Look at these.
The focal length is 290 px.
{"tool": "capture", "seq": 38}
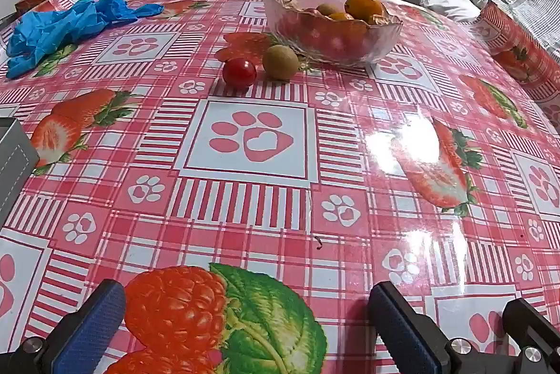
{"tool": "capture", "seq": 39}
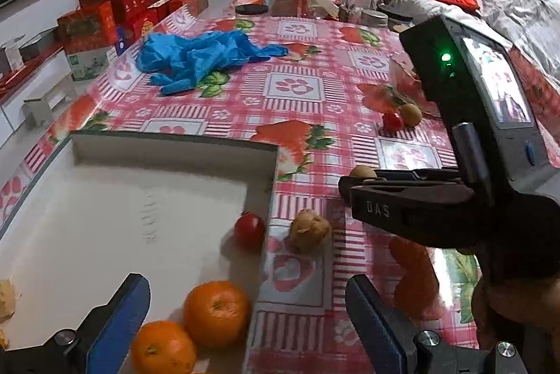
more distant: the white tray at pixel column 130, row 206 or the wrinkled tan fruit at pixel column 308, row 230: the white tray
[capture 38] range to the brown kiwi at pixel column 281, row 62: 19cm
